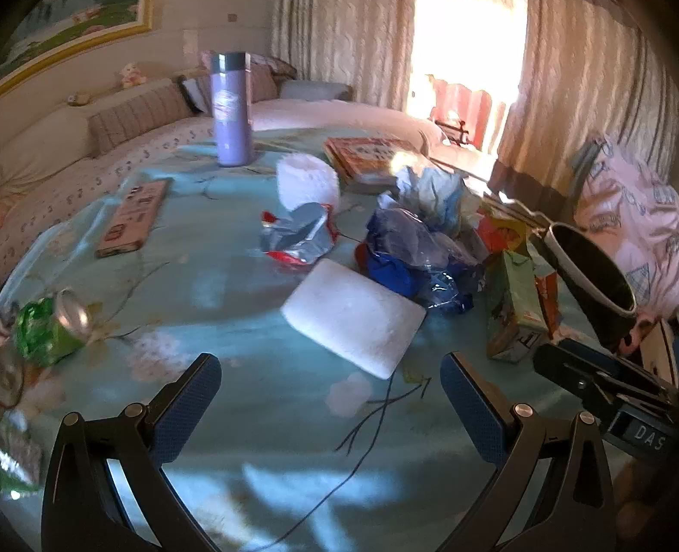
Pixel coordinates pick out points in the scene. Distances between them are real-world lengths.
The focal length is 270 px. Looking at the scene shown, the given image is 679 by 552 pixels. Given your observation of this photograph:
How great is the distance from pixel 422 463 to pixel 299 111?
161.2 cm

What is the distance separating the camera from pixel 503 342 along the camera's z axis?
0.533 feet

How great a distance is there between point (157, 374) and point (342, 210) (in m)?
0.25

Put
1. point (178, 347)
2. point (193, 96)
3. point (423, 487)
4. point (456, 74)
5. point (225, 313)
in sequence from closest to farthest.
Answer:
point (423, 487)
point (178, 347)
point (225, 313)
point (193, 96)
point (456, 74)

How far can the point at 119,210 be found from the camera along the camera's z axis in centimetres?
27.2

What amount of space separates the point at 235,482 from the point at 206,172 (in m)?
0.40

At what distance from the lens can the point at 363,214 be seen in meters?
0.30

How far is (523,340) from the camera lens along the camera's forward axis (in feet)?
0.50

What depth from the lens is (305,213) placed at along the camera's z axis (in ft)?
0.61

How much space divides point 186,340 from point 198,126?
4.785ft

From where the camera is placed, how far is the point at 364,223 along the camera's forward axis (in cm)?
28.6

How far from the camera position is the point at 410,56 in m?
1.42

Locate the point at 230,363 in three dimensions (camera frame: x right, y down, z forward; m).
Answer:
(-0.071, 0.057, 0.158)

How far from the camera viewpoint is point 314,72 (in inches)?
74.11

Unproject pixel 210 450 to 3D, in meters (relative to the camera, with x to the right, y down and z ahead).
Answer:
(-0.071, 0.097, 0.112)

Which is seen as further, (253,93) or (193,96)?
(253,93)

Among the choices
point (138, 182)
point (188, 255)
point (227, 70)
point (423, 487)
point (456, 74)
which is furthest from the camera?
point (456, 74)

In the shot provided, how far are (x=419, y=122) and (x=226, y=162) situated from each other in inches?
57.11

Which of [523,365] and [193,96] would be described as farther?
[193,96]

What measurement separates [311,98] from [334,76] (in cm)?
38.2

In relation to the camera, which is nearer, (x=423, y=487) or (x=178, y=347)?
(x=423, y=487)

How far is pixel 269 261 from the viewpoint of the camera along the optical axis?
23.0 cm

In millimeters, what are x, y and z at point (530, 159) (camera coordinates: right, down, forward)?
(1359, -821, 1391)
